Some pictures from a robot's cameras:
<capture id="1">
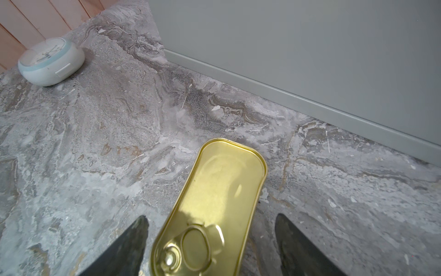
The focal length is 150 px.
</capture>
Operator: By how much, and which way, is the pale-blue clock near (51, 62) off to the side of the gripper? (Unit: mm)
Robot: left by 277mm
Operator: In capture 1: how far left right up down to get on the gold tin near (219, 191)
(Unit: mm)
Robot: right by 8mm; up by 3mm
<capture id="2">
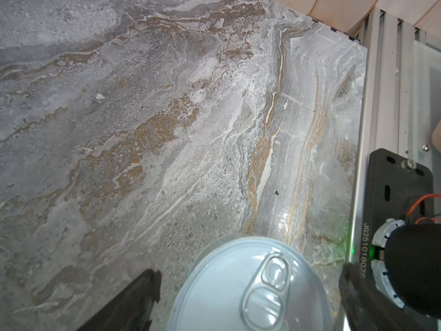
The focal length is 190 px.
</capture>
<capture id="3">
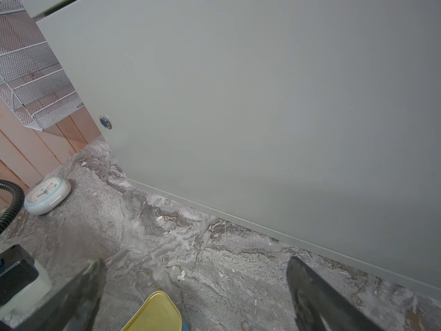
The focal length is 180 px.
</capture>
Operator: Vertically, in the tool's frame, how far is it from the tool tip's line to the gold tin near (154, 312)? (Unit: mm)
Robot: down by 158mm
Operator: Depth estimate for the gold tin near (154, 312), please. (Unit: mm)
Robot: about 216mm
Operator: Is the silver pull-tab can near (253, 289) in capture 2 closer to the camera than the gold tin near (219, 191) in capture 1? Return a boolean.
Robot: true
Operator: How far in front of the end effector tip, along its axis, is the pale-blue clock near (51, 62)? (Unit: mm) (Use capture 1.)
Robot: about 239mm
